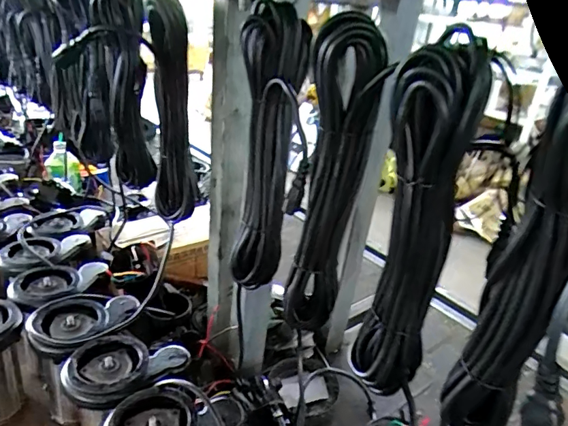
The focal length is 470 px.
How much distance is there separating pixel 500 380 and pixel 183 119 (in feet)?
1.84

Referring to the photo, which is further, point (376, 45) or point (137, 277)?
point (137, 277)

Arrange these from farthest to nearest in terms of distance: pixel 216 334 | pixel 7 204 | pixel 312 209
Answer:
pixel 7 204
pixel 216 334
pixel 312 209

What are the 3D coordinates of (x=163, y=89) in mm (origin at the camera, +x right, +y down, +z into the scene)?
(-190, -194, 731)

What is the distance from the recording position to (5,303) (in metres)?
0.76

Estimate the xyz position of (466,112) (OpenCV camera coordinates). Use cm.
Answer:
(14.0, -7.7, 35.6)

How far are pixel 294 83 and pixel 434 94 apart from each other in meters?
0.25

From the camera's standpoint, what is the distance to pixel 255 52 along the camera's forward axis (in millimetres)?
538

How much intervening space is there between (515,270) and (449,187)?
0.08 meters

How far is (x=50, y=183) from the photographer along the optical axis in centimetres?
124.5

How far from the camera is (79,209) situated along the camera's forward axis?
41.62 inches

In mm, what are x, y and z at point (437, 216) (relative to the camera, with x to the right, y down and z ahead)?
(133, 3, 405)

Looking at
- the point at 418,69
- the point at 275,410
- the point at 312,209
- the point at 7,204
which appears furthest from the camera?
the point at 7,204

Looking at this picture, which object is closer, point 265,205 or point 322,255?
point 322,255

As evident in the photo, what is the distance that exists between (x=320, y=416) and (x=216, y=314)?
0.826 ft

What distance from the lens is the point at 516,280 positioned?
13.95 inches

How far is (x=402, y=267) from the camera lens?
0.43 m

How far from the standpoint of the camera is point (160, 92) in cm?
73.1

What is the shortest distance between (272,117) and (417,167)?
0.760 ft

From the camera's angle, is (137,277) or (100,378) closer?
(100,378)

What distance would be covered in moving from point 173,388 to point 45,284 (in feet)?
1.14

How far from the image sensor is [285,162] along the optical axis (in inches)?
23.44

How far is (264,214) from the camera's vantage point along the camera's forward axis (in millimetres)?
617
